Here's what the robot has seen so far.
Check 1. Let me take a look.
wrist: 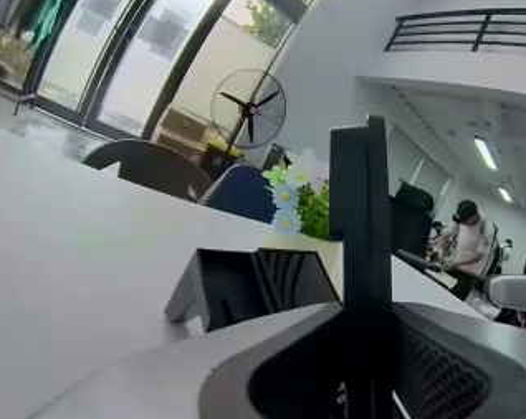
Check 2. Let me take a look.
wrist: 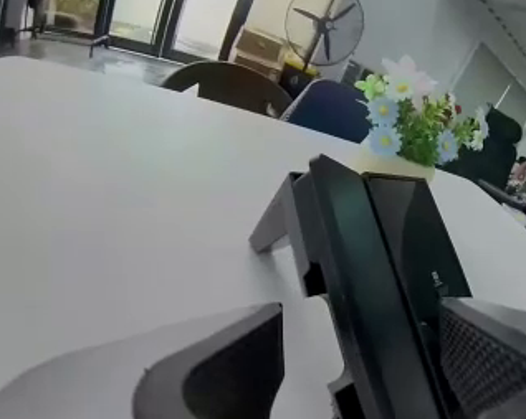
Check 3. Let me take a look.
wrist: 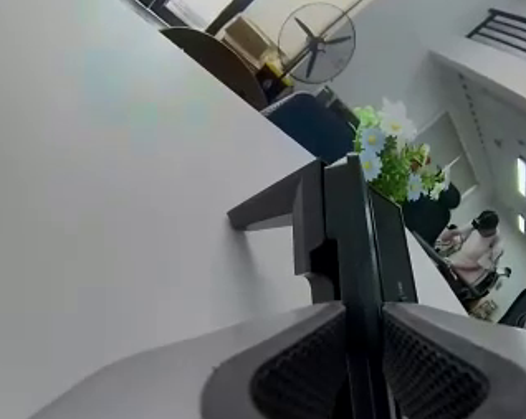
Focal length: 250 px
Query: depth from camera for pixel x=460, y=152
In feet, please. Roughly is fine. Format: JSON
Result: {"result_ft": 12}
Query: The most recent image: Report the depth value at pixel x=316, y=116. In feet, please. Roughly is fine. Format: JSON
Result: {"result_ft": 2}
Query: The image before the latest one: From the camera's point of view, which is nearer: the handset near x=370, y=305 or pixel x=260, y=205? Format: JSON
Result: {"result": "handset near x=370, y=305"}
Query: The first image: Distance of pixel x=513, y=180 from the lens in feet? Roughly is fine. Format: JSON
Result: {"result_ft": 11}
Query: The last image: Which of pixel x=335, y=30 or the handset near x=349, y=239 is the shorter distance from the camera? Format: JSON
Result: {"result": "handset near x=349, y=239"}
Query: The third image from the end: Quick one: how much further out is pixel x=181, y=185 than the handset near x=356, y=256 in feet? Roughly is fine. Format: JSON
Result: {"result_ft": 3}
